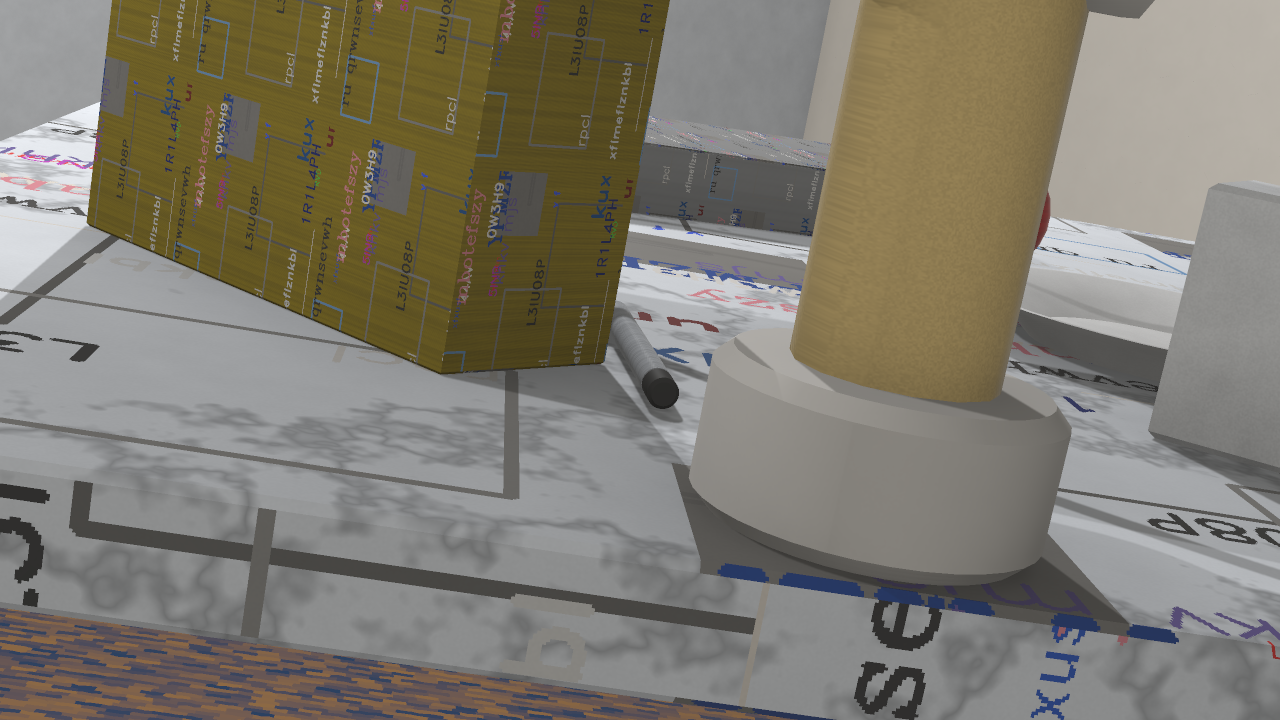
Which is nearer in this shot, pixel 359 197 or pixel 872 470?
pixel 872 470

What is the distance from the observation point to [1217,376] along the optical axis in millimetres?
524

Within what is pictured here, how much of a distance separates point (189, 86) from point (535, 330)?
0.133 m

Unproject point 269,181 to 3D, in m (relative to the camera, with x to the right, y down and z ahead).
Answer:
(-0.102, -0.049, 0.496)

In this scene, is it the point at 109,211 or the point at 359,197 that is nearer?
the point at 359,197

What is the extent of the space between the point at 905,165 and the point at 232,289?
22.8 cm

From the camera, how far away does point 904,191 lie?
35.4cm

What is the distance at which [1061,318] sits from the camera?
2.318 ft

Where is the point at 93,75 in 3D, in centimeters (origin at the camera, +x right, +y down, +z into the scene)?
(-104.6, -54.5, 343.2)

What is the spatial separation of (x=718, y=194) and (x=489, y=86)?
390mm

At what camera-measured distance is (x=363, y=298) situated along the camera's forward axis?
47.1cm

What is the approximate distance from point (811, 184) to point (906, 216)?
1.586 ft

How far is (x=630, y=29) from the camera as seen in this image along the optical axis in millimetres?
469

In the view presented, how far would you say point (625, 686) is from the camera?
35.1 centimetres

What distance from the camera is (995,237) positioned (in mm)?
357

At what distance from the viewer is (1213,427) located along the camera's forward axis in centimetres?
52.6

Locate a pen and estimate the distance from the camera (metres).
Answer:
(643, 359), 0.479 metres

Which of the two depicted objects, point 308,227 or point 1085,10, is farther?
point 308,227
